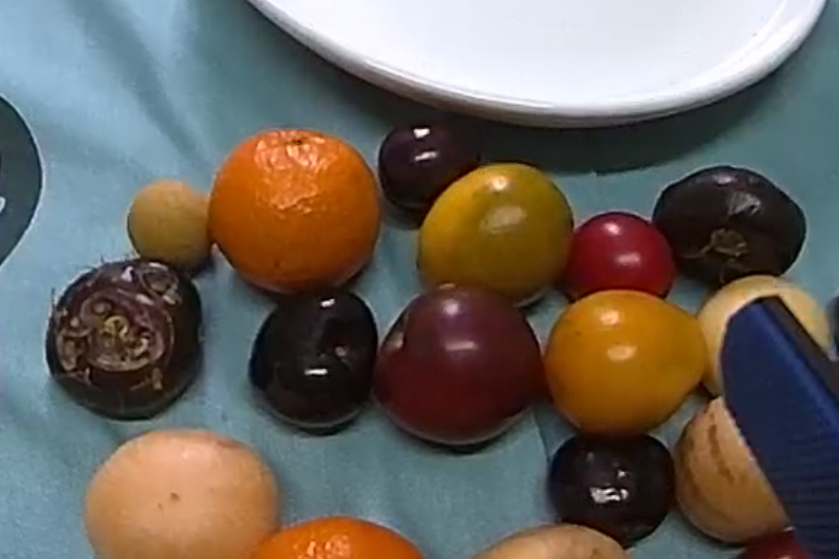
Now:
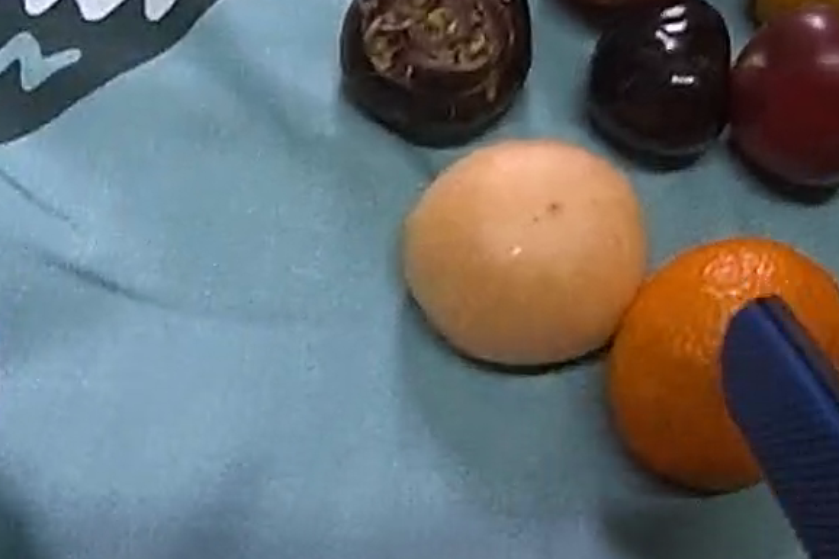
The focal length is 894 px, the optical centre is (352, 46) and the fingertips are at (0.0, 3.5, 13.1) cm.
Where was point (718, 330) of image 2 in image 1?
out of view
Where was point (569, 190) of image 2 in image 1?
[188, 483]
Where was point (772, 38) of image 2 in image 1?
[409, 324]
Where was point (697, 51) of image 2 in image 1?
[333, 344]
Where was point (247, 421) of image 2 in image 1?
out of view
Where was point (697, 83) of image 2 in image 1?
[331, 373]
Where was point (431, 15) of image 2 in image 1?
[107, 322]
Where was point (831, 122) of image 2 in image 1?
[459, 400]
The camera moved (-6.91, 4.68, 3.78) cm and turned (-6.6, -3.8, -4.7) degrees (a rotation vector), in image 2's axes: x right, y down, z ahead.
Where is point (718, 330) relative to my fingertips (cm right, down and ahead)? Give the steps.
Same point in image 1: out of view, so can't triangulate
Depth ~ 12.9 cm
Right of the camera ~ 5.8 cm
Down from the camera ~ 4.5 cm
From the fingertips = (right, down, depth) - fingertips = (5.8, 4.5, 12.9) - (0.0, 3.5, 13.1) = (5.8, 1.0, -0.2) cm
Between the fingers? no
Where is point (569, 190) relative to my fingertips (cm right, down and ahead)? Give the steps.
Same point in image 1: (188, 483)
Lens distortion: too large to triangulate
Depth ~ 15.3 cm
Right of the camera = (x - centre x) * depth / focal length = (569 - 352) * 15.3 / 894 = 3.7 cm
Down from the camera = (y - centre y) * depth / focal length = (190 - 46) * 15.3 / 894 = 2.5 cm
From the fingertips = (right, down, depth) - fingertips = (3.7, 2.5, 15.3) - (0.0, 3.5, 13.1) = (3.7, -1.0, 2.2) cm
Between the fingers? no
